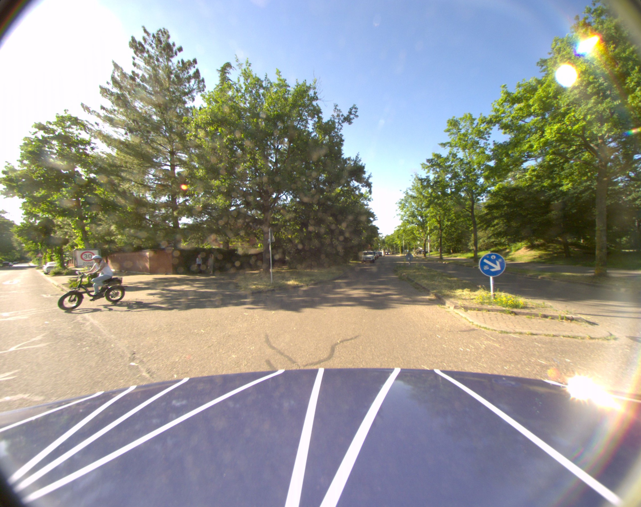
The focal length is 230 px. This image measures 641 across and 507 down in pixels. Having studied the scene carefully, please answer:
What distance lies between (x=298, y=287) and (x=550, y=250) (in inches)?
1109

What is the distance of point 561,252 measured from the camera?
73.7 feet

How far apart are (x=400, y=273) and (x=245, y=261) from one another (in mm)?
16514

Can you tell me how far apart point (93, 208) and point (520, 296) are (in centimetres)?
1858

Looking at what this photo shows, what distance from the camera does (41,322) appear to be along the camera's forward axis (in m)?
6.23

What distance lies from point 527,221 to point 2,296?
3584 centimetres

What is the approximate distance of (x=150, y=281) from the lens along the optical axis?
14424 millimetres

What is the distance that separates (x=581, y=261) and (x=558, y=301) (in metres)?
17.4

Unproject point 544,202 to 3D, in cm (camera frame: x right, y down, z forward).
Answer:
(2112, -507, 2134)

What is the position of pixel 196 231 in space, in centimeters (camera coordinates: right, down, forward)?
(-835, -163, 1507)

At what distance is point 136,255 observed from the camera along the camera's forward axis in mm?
19677

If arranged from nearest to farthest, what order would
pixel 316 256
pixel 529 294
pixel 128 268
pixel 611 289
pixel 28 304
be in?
pixel 529 294 → pixel 611 289 → pixel 28 304 → pixel 316 256 → pixel 128 268

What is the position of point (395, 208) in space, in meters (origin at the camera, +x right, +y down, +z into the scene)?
(15.00, -9.61, 45.68)

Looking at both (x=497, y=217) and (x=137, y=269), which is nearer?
(x=137, y=269)

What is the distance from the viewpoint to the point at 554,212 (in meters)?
17.7

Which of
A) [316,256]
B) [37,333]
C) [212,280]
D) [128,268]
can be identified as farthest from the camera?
[128,268]

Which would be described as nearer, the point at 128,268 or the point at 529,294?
the point at 529,294

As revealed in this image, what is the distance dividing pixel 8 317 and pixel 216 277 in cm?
966

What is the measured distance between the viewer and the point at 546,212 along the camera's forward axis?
18.8 metres

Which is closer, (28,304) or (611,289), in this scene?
(611,289)

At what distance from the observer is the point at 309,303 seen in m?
7.55

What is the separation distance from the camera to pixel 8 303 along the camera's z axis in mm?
9256

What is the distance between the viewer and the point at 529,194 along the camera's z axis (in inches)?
777
